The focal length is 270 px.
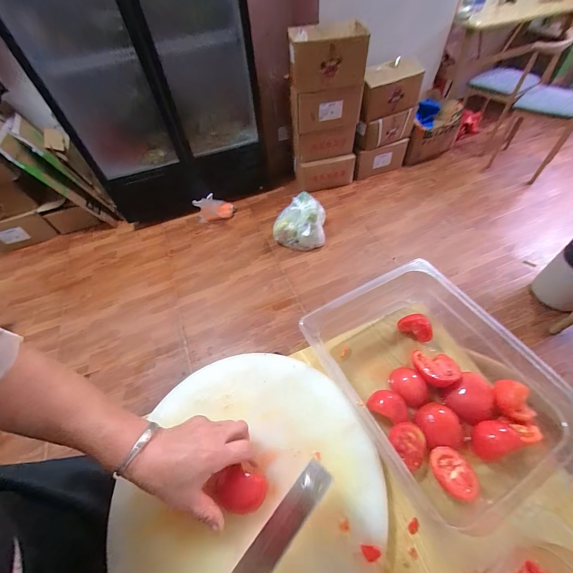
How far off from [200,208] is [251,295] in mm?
668

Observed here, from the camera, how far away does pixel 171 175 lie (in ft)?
5.167

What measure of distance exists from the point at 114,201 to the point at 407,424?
187.7cm

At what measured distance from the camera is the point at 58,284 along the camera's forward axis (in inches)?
62.00

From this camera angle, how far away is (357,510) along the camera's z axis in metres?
0.353

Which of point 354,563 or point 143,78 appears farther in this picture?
point 143,78

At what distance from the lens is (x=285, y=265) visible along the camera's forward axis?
1.591 m

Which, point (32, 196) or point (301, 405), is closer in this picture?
point (301, 405)

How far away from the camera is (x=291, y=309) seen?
1.367m

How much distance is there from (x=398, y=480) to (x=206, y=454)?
0.889 ft

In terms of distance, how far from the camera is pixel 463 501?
0.358 metres

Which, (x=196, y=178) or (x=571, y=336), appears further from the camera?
(x=196, y=178)

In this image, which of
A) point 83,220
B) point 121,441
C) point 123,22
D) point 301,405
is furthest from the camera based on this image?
point 83,220

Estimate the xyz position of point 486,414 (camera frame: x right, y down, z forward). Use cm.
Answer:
(29.8, 19.0, 40.8)

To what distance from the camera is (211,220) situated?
5.719 feet

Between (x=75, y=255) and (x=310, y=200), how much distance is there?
1475mm

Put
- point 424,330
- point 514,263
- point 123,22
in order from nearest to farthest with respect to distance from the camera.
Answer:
1. point 424,330
2. point 123,22
3. point 514,263

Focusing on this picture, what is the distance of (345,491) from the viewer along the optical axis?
365mm

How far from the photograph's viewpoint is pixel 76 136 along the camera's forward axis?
4.600 ft

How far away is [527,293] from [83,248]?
2.489 metres

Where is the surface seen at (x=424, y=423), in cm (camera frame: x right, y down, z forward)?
(20.6, 20.5, 41.0)

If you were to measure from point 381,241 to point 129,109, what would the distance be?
4.983 ft

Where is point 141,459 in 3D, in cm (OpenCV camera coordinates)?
(-16.3, 19.4, 31.1)
